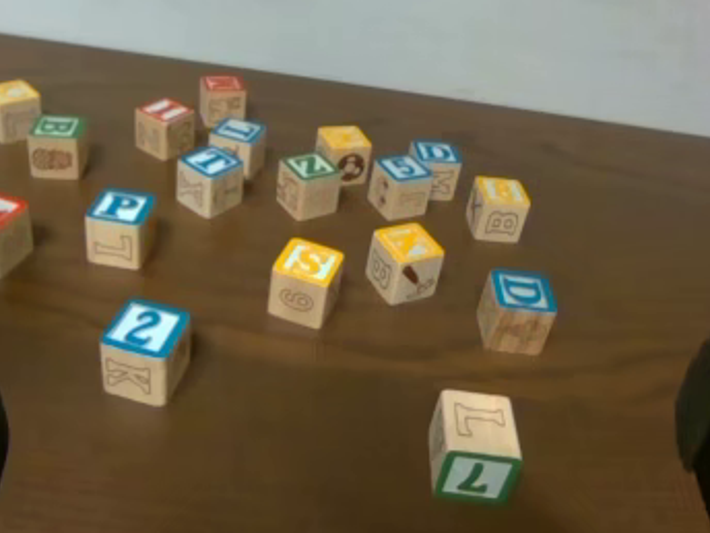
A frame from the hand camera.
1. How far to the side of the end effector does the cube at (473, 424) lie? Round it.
5 centimeters to the right.
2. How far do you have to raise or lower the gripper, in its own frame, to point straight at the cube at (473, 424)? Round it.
13 centimeters down.
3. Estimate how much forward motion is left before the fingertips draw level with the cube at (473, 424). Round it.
About 13 centimeters.
